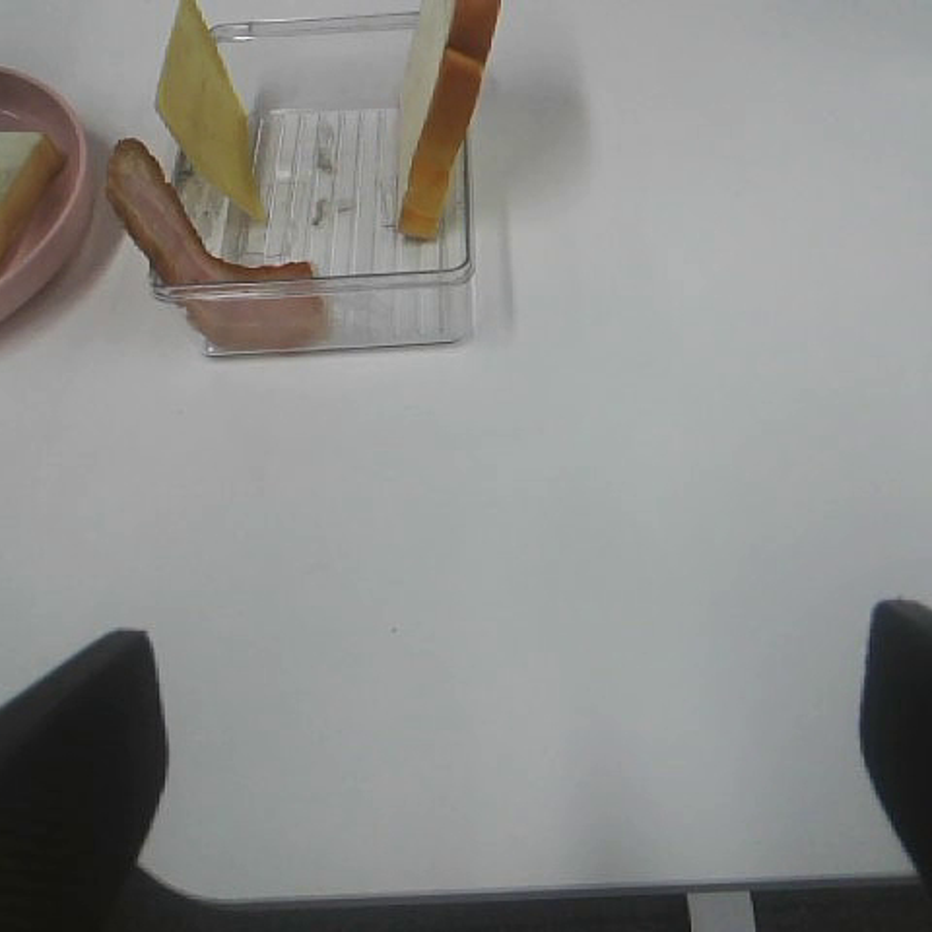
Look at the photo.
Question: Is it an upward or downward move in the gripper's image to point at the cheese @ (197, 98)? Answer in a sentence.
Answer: For the fingers to point right at the cheese @ (197, 98), the wrist-cam view says move up.

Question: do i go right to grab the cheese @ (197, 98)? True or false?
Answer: false

